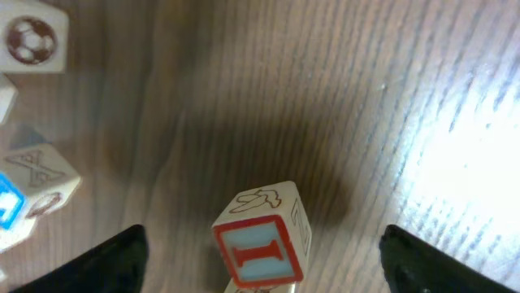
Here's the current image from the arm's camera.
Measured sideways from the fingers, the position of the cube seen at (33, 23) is 0.101 metres left.
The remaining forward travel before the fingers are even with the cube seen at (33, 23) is 0.058 metres.
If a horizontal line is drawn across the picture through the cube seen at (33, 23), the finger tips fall below it.
